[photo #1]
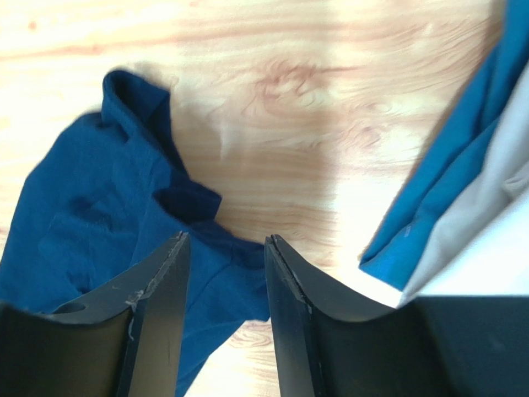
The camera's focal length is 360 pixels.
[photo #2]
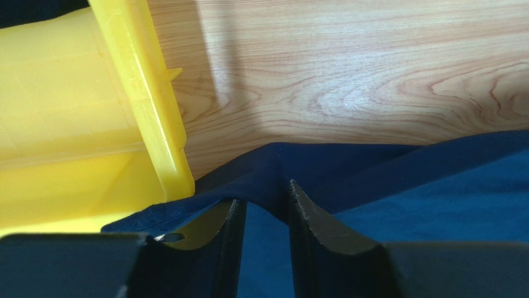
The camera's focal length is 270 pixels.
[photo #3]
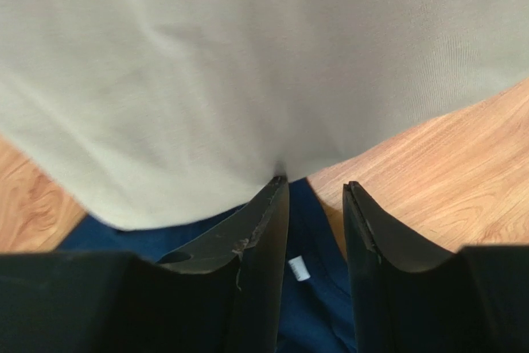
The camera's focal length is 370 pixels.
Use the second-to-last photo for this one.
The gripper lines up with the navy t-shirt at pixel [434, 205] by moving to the right.
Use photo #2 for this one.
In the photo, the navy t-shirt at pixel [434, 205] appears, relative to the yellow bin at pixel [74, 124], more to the right.
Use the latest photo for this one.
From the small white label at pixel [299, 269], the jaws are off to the right as seen in the photo.
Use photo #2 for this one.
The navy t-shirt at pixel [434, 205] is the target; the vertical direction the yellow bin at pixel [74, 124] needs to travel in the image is down.
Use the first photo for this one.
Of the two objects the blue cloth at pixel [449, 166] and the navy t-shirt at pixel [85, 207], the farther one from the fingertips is the navy t-shirt.
